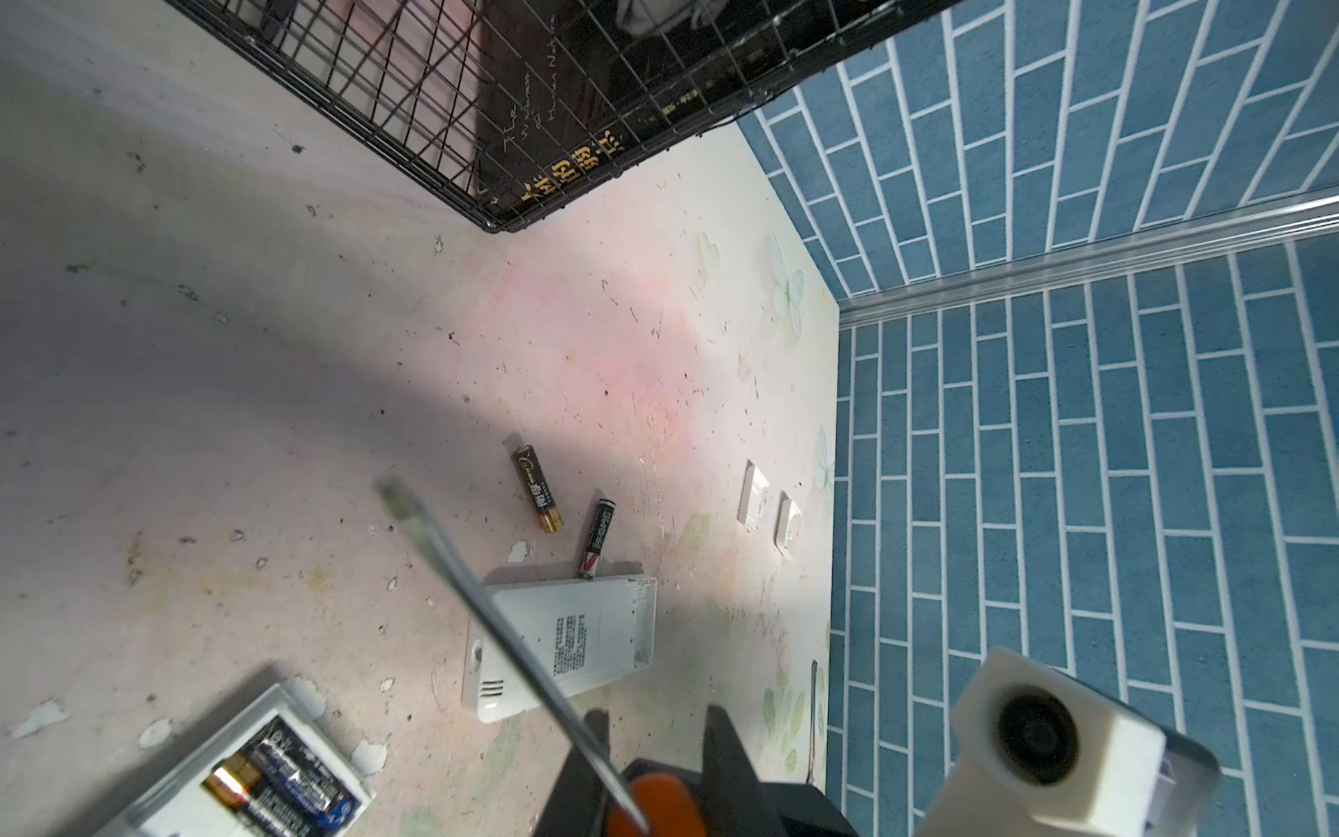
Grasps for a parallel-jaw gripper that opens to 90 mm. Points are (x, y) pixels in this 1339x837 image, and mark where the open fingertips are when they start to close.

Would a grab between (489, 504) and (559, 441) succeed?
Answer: Yes

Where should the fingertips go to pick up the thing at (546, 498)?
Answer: [[512, 506], [554, 474]]

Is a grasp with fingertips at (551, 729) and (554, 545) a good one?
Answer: Yes

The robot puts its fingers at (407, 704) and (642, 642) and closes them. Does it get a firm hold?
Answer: Yes

